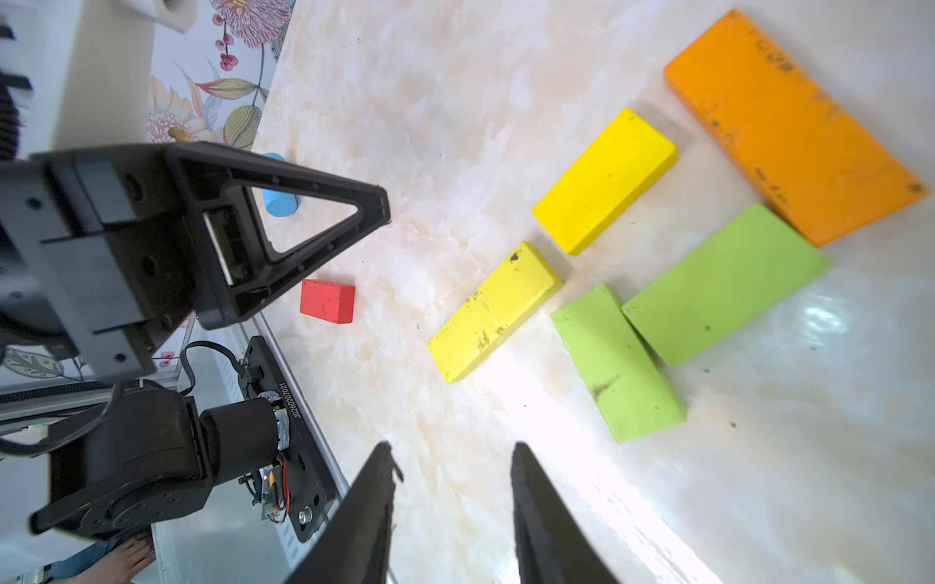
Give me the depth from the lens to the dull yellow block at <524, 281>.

Roughly 172 millimetres.

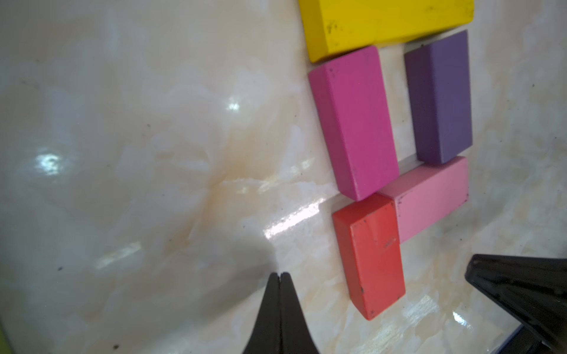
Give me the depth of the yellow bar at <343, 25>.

Roughly 76 millimetres.

